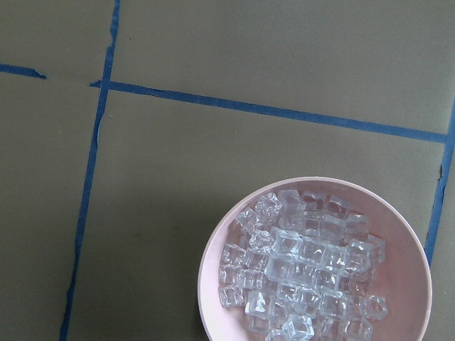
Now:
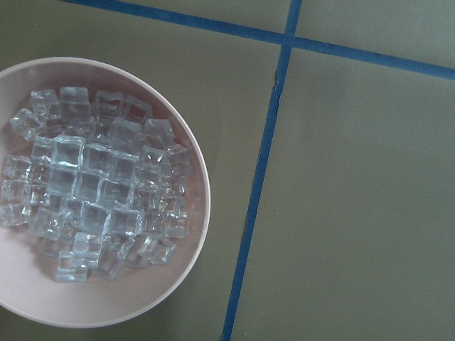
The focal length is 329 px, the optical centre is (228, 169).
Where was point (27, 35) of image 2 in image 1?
[228, 142]
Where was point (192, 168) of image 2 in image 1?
[387, 256]
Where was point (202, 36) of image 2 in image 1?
[376, 138]
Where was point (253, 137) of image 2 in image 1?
[422, 223]
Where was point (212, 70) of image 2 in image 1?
[384, 166]
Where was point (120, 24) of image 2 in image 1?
[305, 131]
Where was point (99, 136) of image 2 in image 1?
[308, 230]
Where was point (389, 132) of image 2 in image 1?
out of view
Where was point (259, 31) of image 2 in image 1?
[425, 133]
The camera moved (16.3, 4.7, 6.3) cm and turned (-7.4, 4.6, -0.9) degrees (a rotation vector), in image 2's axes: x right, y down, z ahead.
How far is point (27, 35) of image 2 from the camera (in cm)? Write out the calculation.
In image 1: (228, 142)
Lens distortion: small
Without the rotation = (228, 142) rotated by (7.4, -4.6, 0.9) degrees = (202, 98)
Parallax in x = 202 − 27 = 175 px
Pixels from centre = 202 − 228 = -26 px
Depth = (focal length × move right − pixels from centre × move ahead) / parallax = (329 × 16.3 − (-26) × 6.3) / 175 = (5362.7 − (-163.8)) / 175 = 5526.5 / 175 = 31.6 cm
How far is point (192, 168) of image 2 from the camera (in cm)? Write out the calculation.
In image 1: (387, 256)
Lens distortion: small
Without the rotation = (387, 256) rotated by (7.4, -4.6, 0.9) degrees = (351, 212)
Parallax in x = 351 − 192 = 159 px
Pixels from centre = 351 − 228 = 123 px
Depth = (focal length × move right − pixels from centre × move ahead) / parallax = (329 × 16.3 − 123 × 6.3) / 159 = (5362.7 − 774.9) / 159 = 4587.8 / 159 = 28.9 cm
